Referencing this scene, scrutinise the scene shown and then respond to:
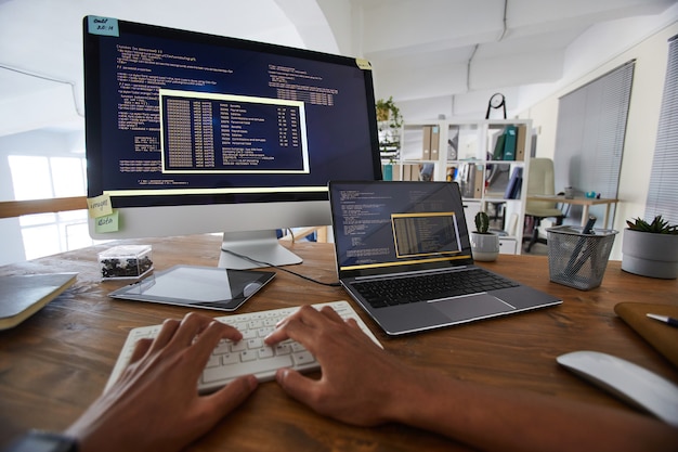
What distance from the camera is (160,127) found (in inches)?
22.9

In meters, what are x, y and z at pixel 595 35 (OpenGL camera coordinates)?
(3.09, 2.30, -3.38)

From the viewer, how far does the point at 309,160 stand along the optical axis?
0.70 m

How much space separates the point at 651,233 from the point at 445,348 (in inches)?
25.9

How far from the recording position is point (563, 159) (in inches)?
161

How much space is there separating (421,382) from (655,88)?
3832mm

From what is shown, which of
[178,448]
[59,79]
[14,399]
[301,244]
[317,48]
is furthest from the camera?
[59,79]

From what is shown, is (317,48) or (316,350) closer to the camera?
(316,350)

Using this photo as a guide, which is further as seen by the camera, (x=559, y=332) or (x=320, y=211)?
(x=320, y=211)

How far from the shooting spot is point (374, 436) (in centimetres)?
24

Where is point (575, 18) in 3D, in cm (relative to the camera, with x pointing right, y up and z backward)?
(207, 181, -245)

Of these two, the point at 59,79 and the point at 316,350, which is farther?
the point at 59,79

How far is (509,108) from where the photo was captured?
20.5 feet

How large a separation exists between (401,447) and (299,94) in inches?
27.6

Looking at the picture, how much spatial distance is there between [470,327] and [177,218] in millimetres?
595

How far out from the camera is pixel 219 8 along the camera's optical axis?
8.50ft

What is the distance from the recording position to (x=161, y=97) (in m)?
0.58

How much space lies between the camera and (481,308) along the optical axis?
463 millimetres

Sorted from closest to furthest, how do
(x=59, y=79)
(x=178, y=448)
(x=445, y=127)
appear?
(x=178, y=448) → (x=445, y=127) → (x=59, y=79)

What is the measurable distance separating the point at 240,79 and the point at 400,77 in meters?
4.86

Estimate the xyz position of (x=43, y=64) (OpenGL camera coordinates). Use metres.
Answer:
(-3.86, 2.11, -3.67)

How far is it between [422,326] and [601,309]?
0.36 m

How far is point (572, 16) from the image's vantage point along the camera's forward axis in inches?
95.3
